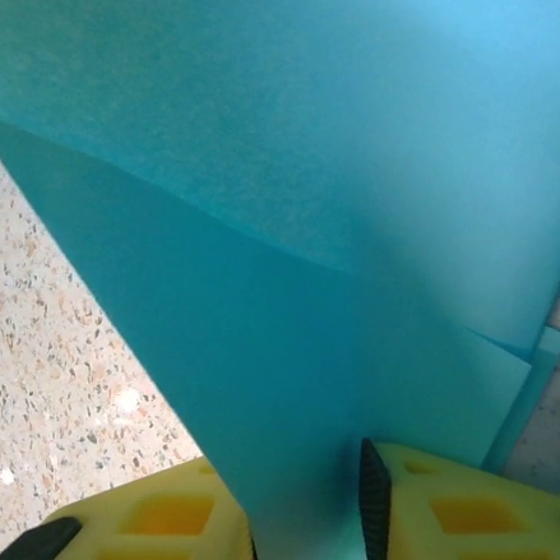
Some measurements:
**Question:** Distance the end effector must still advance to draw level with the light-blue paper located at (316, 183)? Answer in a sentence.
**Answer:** Moving straight along its axis, the tool tip reaches the level of the light-blue paper after 1.9 centimetres.

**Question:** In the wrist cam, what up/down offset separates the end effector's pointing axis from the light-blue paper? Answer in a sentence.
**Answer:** The up/down offset of the light-blue paper from the tool axis, in the gripper frame, is 4.8 centimetres up.

